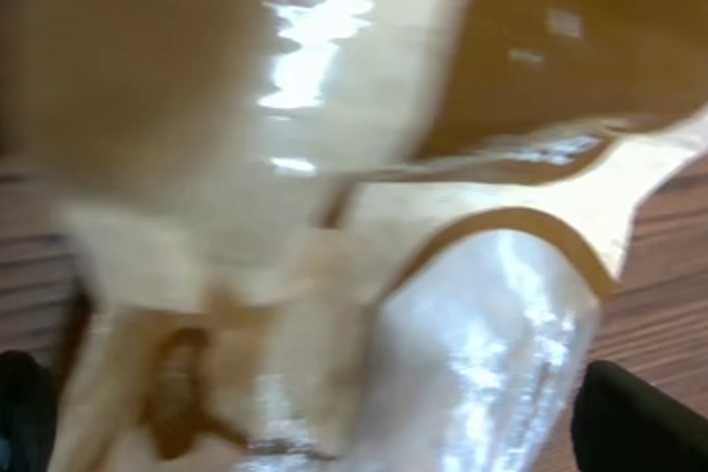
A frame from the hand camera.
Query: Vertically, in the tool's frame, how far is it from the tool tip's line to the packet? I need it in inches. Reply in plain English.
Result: Move 1.6 inches up.
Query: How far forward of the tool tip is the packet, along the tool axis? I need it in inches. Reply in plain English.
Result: Roughly 1.9 inches.
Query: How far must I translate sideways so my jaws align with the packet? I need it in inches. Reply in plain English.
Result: Something like 0.7 inches to the right.
